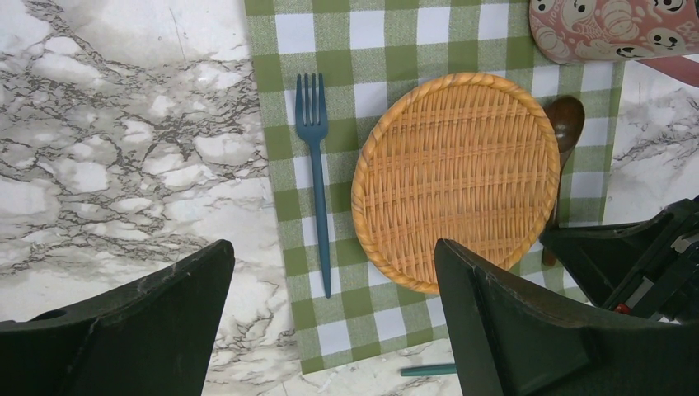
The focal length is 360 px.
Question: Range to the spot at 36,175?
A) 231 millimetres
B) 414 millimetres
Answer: A

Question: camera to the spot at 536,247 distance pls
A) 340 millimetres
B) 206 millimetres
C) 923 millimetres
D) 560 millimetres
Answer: A

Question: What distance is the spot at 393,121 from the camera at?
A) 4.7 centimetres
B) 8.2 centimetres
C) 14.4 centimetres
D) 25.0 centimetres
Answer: D

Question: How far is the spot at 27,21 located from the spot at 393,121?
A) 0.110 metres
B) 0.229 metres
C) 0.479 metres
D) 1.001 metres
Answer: B

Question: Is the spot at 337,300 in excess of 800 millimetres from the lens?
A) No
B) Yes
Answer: A

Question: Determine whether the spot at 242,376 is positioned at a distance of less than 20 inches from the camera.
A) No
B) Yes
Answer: B

